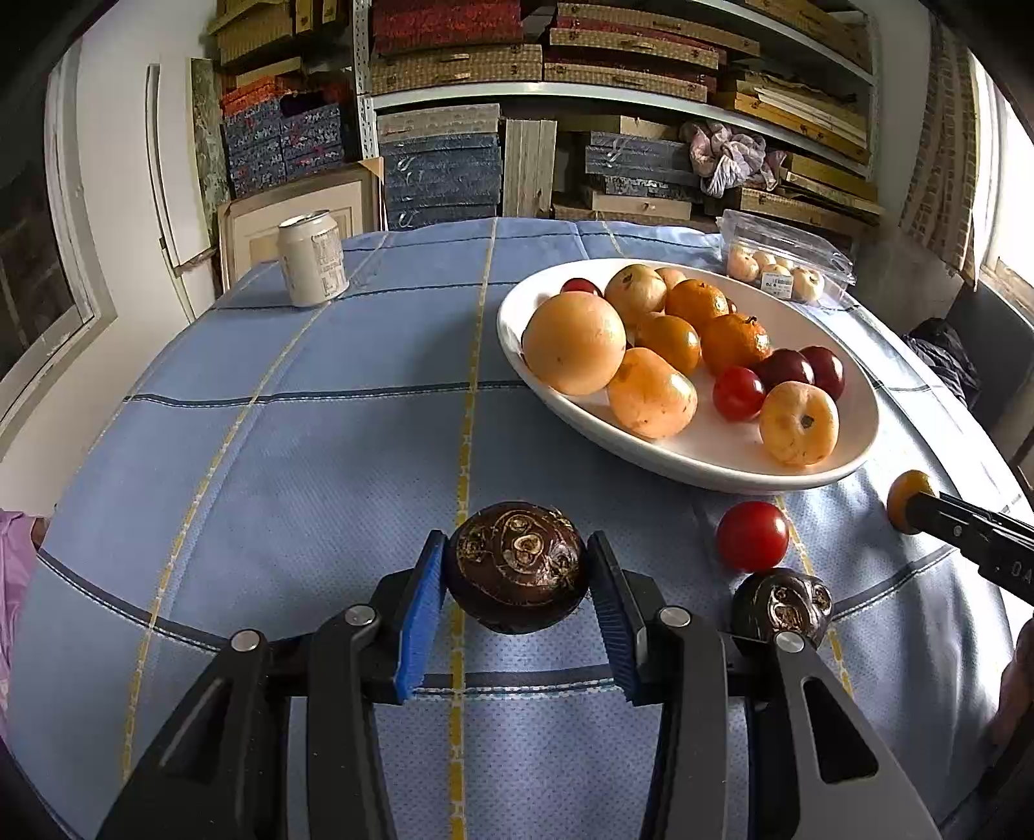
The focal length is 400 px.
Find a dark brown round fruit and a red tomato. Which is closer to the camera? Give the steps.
Dark brown round fruit: pixel (515, 567), depth ≈ 10.3 cm
Red tomato: pixel (751, 537), depth ≈ 13.4 cm
Compare the depths: 10.3 < 13.4
Answer: dark brown round fruit
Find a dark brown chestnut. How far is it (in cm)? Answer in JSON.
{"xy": [780, 599], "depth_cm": 11.5}
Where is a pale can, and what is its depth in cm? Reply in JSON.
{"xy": [307, 240], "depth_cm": 29.2}
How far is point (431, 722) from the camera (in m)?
0.108
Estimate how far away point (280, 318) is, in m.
0.322
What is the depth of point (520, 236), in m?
0.473
